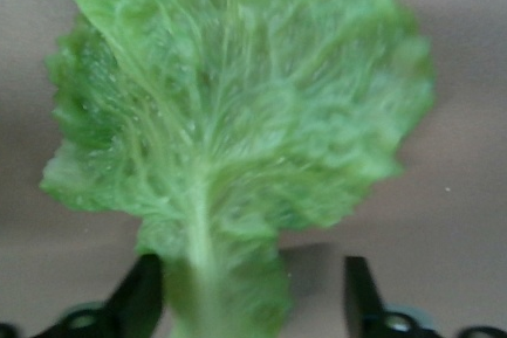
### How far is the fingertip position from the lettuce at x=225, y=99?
7 centimetres

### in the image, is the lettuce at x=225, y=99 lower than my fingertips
no

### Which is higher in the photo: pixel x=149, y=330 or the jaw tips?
the jaw tips

